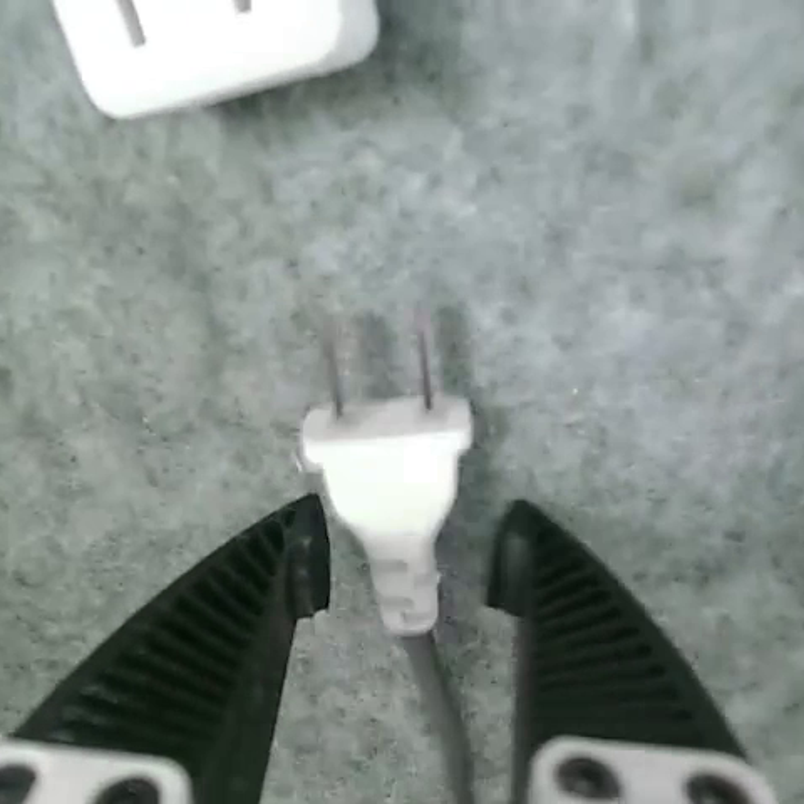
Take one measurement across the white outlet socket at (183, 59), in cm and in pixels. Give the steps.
Physical size ~ 3.1 cm
Edge pixels: (74, 59), (362, 59)
Size in pixels = 362 - 74 = 288 px
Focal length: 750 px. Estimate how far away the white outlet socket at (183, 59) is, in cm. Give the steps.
Depth = focal length * physical size / size in pixels = 750 * 3.1 / 288 = 8.1 cm
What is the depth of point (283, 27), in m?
0.075
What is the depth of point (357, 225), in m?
0.105
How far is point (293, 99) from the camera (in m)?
0.099
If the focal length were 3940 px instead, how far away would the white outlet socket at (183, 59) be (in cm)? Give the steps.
Depth = focal length * physical size / size in pixels = 3940 * 3.1 / 288 = 42.4 cm
